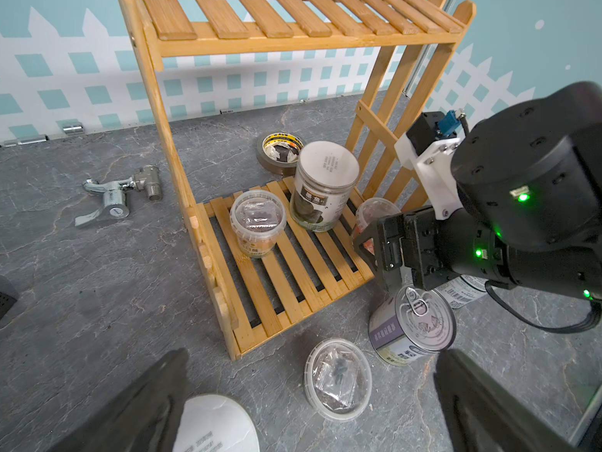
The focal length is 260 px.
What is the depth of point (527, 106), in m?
0.143
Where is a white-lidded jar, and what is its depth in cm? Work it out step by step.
Pixel: (326, 174)
Opposite edges: (295, 173), (348, 198)
Apparent span = sqrt((348 - 295)^2 + (198 - 173)^2) = 59 px
True span ≈ 7.6 cm
Depth = focal length * true span / apparent span = 260 * 7.6 / 59 = 33.5 cm
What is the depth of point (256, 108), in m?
0.629
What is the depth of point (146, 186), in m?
0.388
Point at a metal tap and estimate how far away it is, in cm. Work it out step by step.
Pixel: (144, 181)
Opposite edges: (112, 181), (121, 218)
Apparent span = sqrt((121 - 112)^2 + (218 - 181)^2) = 38 px
True span ≈ 5.5 cm
Depth = focal length * true span / apparent span = 260 * 5.5 / 38 = 37.6 cm
